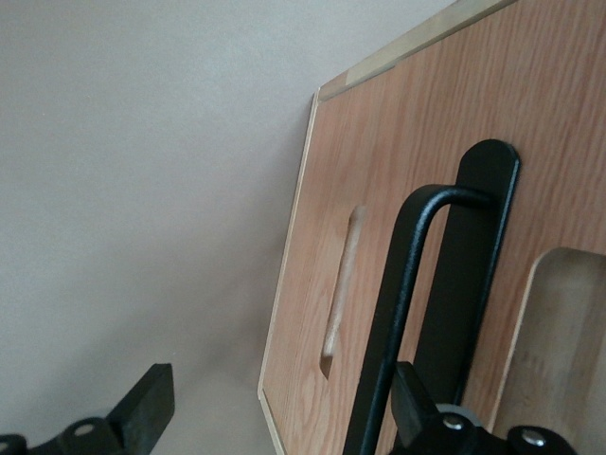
what depth is the surface at (252, 15) at
Approximately 13.3 inches.

Depth estimate for the surface at (436, 245), please.
Approximately 6.5 inches.

From where this photo was taken, how far away is the surface at (464, 78)?
Approximately 6.6 inches.

What's farther from the viewpoint: the surface at (580, 135) or the surface at (284, 139)?
The surface at (284, 139).

Give an estimate of the distance between the surface at (309, 89) and the surface at (51, 320).
Approximately 12.7 inches.

How far into the scene is the surface at (51, 320), counting from the camera?
Approximately 13.0 inches.

Quick one: depth of the surface at (309, 89)?
Approximately 14.4 inches.

